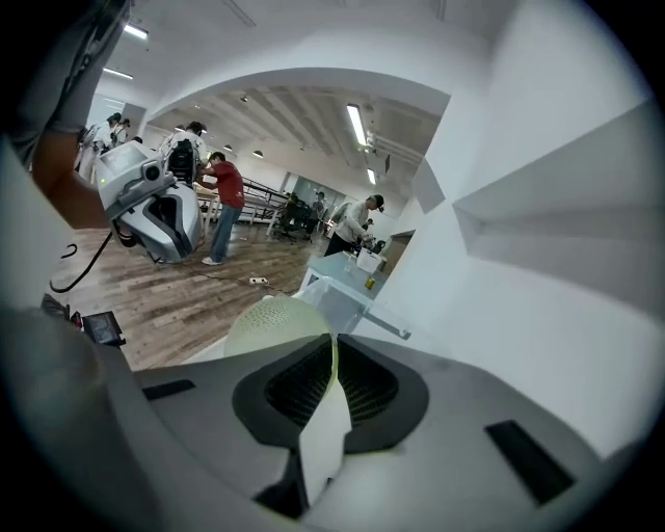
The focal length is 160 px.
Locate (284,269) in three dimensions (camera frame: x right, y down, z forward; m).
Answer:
(-0.860, 0.134, 2.613)

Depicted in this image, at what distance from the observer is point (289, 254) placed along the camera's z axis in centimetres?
333.8

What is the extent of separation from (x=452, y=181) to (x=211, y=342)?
177.2 cm

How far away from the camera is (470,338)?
1.059 ft

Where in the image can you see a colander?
[272, 320]

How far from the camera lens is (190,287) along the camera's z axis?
49.88 inches

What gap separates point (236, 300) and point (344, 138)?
4850 mm

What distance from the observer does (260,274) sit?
7.018ft

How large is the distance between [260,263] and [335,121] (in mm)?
3854

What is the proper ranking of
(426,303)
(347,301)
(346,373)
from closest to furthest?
1. (346,373)
2. (347,301)
3. (426,303)

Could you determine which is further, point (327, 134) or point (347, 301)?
point (327, 134)

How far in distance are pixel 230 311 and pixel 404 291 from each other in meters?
1.52

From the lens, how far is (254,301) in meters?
1.60

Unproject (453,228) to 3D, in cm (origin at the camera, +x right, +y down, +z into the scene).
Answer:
(47.7, -13.5, 53.6)

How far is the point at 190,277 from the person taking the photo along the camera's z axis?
136.2 cm

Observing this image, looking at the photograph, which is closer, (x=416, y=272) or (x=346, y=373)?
(x=346, y=373)

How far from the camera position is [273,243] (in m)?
3.49

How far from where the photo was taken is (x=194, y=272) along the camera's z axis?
146.2 cm
